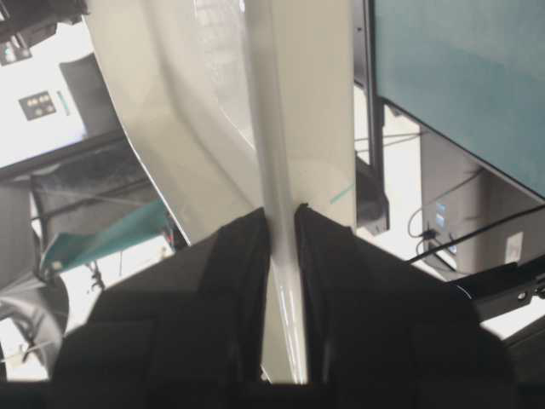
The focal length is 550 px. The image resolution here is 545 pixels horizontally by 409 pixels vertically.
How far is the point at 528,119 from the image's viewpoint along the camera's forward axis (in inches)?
26.00

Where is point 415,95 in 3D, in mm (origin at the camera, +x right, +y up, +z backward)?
(231, 184, -871)

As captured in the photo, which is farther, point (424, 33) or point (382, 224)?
point (382, 224)

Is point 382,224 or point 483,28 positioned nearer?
point 483,28

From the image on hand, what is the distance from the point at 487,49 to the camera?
679mm

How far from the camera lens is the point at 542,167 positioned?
66.6 centimetres

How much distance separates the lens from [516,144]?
69.7 cm

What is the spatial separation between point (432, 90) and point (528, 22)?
227 mm

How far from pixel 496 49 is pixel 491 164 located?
0.162 m

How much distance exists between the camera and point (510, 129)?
0.697 meters

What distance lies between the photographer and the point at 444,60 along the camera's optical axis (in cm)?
77.0

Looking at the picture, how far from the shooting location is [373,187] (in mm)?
1109

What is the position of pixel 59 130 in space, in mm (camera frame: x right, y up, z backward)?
(-1071, 418, -2821)

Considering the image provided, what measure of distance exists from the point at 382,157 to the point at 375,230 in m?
0.169

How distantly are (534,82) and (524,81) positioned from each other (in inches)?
0.62

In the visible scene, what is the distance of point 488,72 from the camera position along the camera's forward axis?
27.34 inches

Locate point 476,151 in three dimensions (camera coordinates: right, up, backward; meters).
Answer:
(0.293, 0.087, -0.783)

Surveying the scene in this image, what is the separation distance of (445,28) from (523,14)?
0.470 feet

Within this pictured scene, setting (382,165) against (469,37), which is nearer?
(469,37)

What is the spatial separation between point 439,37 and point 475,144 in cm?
15.6

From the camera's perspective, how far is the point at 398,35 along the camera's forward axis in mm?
850
